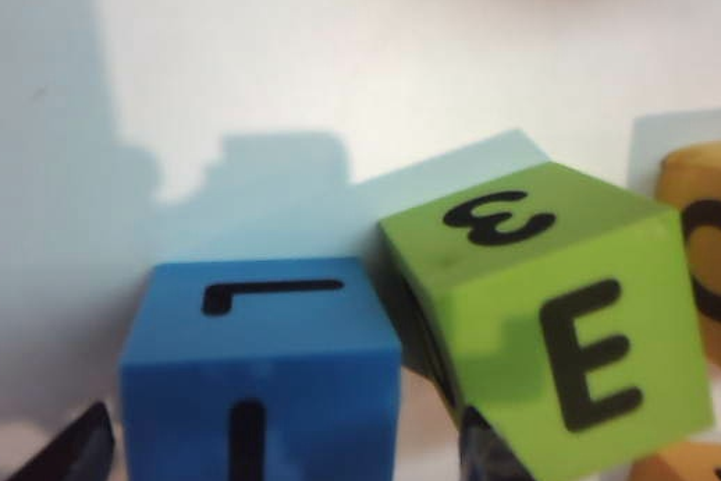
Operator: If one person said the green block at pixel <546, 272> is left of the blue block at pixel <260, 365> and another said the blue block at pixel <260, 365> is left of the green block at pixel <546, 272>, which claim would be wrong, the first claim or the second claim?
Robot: the first claim
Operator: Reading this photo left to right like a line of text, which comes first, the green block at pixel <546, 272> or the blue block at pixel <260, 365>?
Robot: the blue block
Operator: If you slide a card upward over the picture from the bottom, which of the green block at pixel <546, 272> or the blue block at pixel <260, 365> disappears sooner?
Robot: the blue block
